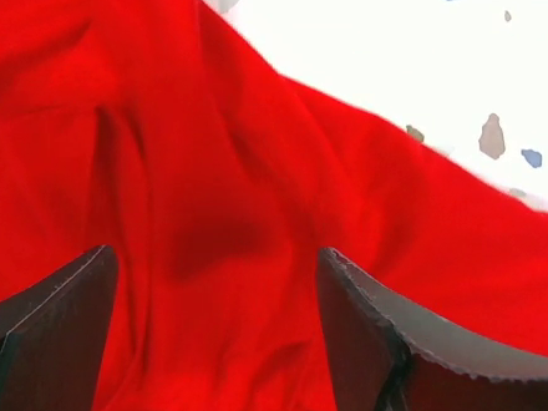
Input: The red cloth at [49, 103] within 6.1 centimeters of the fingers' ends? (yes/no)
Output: No
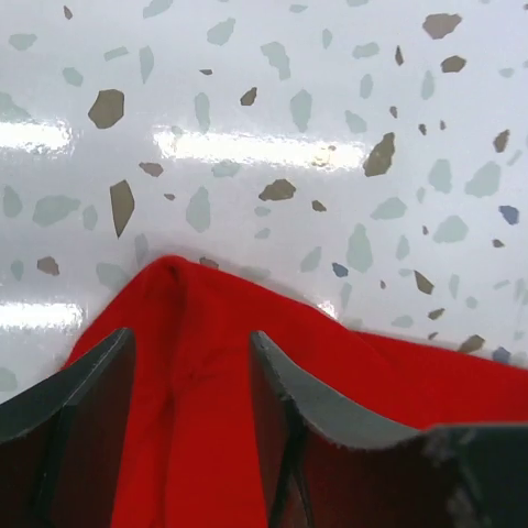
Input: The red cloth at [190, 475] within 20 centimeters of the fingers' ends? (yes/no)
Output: Yes
